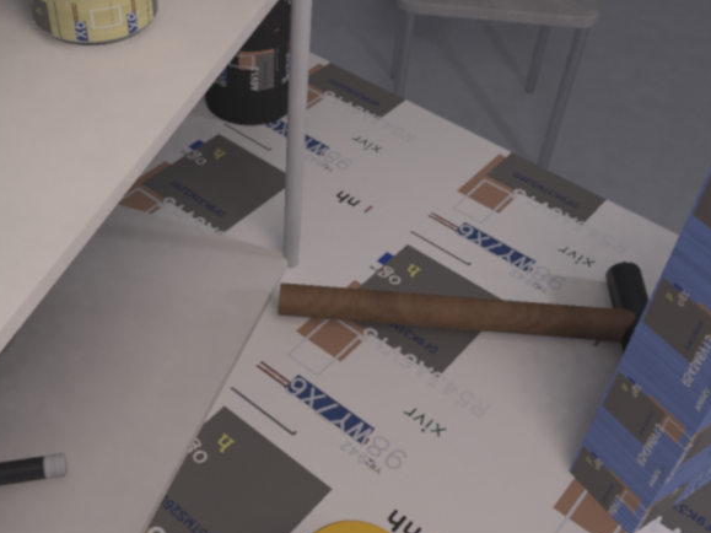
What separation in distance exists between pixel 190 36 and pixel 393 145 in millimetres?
394

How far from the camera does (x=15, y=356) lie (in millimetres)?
618

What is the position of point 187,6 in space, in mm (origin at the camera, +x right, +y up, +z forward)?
(-92, 142, 479)

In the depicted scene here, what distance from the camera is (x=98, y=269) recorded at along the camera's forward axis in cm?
68.3

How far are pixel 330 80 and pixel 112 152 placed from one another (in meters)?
0.54

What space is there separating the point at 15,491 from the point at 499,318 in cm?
35.5

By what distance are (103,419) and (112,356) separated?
5.3 centimetres

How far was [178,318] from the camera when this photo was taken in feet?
2.15

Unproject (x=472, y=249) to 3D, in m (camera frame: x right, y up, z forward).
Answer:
(0.096, 0.014, 0.744)

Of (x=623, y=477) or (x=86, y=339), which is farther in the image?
(x=86, y=339)

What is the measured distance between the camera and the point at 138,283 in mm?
676

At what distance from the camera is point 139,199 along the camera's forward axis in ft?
2.48

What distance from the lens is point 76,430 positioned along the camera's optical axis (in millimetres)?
581

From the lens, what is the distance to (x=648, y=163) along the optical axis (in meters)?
2.36

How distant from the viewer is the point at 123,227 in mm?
717
